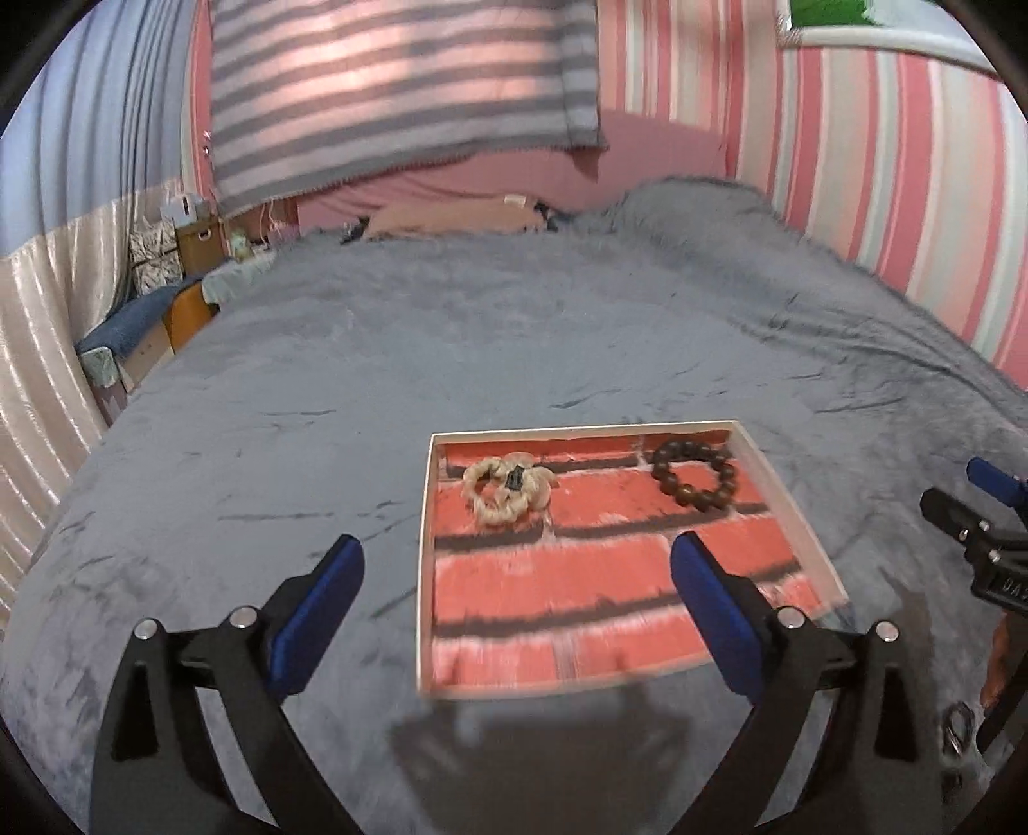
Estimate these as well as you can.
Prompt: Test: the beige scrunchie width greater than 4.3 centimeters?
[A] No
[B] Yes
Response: B

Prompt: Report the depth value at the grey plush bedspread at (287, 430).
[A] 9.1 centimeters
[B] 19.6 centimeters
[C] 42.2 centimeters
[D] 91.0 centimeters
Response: C

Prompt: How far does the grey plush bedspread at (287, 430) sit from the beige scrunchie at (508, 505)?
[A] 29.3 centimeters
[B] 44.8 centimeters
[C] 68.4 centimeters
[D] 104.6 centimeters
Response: A

